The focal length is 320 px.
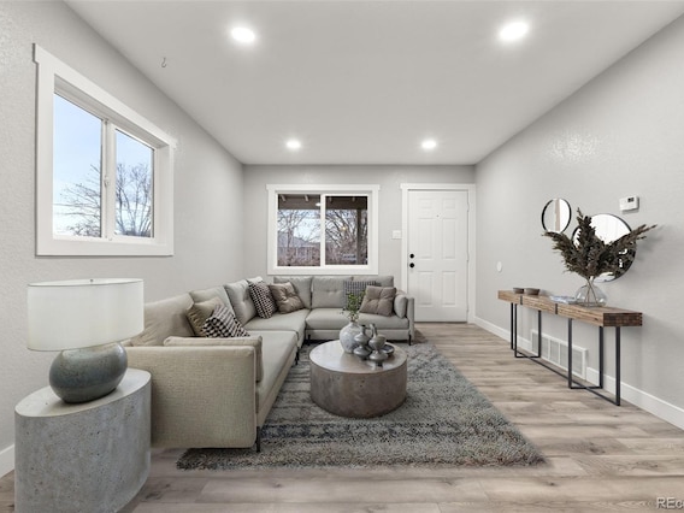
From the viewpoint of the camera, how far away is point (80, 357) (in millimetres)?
1305

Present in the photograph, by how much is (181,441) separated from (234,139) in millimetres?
3359

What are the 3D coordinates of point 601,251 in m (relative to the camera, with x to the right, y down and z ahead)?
(1.90, -0.04, 2.26)

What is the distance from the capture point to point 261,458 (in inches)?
67.0

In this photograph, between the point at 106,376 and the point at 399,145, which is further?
the point at 399,145

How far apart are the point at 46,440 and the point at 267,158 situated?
412 cm

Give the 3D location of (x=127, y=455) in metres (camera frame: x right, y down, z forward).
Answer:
(-0.91, 0.85, 1.36)

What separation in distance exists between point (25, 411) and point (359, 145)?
3.83m

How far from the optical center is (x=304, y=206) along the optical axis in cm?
521

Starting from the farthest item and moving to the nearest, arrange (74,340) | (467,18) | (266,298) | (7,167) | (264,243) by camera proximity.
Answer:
(264,243) > (266,298) > (467,18) > (7,167) > (74,340)

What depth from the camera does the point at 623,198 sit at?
7.65ft

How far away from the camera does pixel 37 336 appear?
1198 mm

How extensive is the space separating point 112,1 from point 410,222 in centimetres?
411

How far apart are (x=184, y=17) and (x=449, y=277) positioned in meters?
4.48

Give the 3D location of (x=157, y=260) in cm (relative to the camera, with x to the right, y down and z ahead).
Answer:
(-159, 4, 275)

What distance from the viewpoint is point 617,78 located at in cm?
238

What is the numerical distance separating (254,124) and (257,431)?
119 inches

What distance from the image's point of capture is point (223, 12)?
1901 mm

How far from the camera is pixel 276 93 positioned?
2.82 metres

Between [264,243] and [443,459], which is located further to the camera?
[264,243]

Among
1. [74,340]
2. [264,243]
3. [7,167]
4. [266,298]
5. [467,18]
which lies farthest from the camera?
[264,243]

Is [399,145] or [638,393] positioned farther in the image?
[399,145]

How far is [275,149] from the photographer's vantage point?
14.2ft
